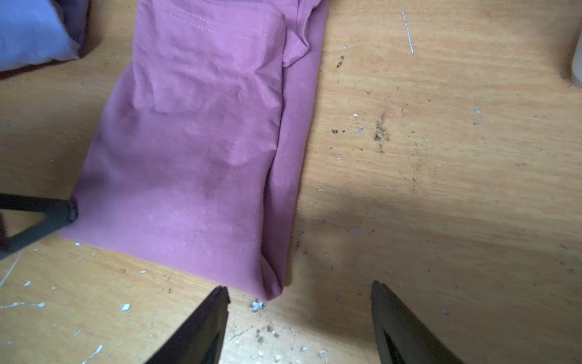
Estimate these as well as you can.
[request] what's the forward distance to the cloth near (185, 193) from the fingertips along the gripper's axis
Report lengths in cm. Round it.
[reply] 6 centimeters
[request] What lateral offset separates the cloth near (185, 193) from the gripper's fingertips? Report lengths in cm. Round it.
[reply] 7 centimeters to the left
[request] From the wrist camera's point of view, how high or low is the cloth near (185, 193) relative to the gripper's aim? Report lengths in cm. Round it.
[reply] 2 centimeters up
